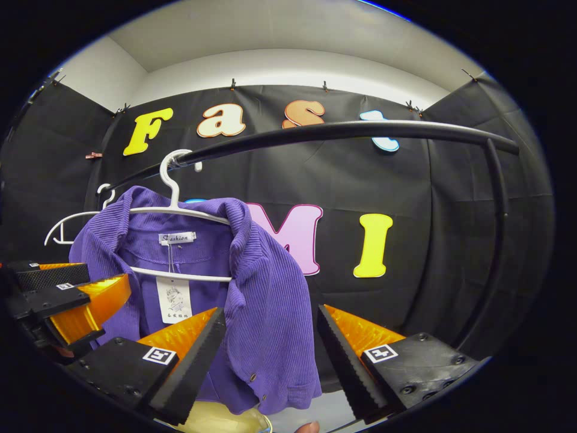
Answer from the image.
<question>From the camera's point of view, is the black rail located at x=340, y=129 or the purple ribbed jacket located at x=268, y=294 farther away?</question>
<answer>the purple ribbed jacket</answer>
<question>What is the depth value of the point at x=269, y=264?</question>
<answer>0.247m</answer>
<question>what depth is the point at x=205, y=128 at</question>
<answer>0.716m</answer>
<question>How far away from the viewer does the point at x=243, y=209 sit?</question>
<answer>0.243m</answer>
